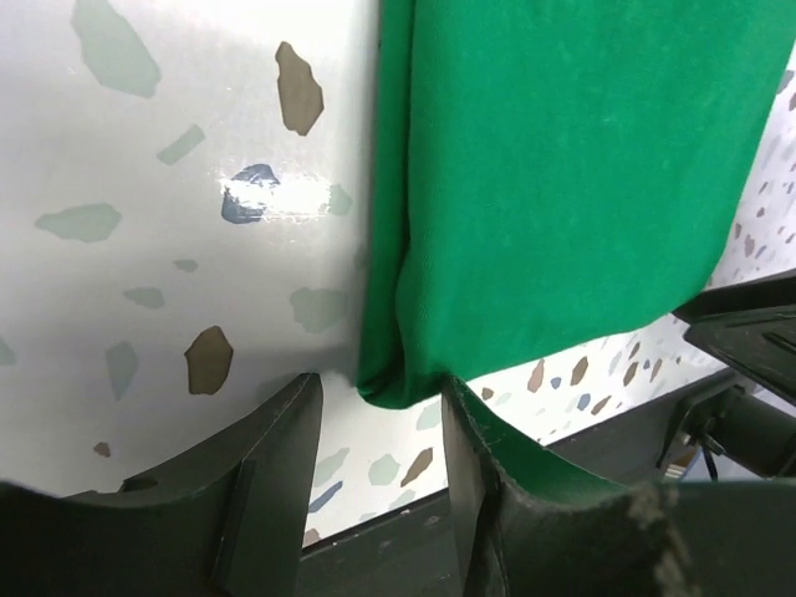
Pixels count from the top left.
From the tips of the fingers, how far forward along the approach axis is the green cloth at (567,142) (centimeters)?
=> 5.6cm
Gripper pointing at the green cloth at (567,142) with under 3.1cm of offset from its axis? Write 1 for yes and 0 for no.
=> 0
